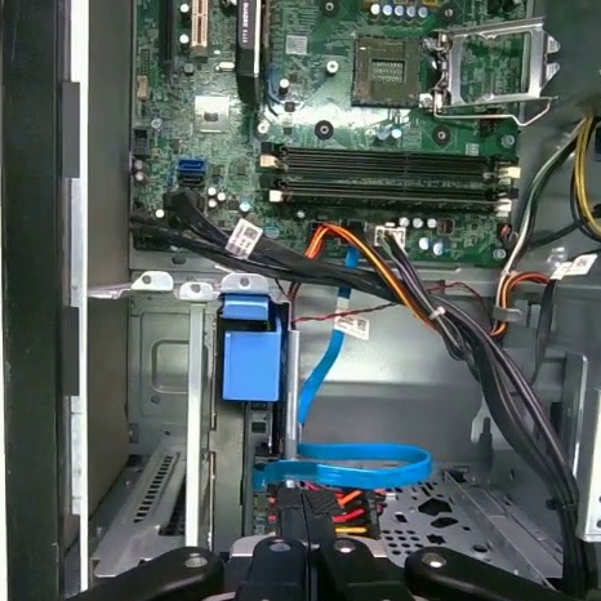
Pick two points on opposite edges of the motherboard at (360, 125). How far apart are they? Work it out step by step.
Real span ≈ 24.6 cm
Opposite edges: (133, 114), (517, 134)
Span in pixels = √((517 − 133)² + (134 − 114)²) = 385 px
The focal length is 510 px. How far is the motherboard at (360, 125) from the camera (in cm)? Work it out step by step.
Depth = focal length × real span ÷ span in pixels = 510 × 24.6 ÷ 385 = 32.6 cm
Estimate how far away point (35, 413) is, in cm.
17.7
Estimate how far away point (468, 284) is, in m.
0.343
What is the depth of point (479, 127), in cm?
32.6
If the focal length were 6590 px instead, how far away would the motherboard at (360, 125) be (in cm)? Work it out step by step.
Depth = focal length × real span ÷ span in pixels = 6590 × 24.6 ÷ 385 = 421.1 cm
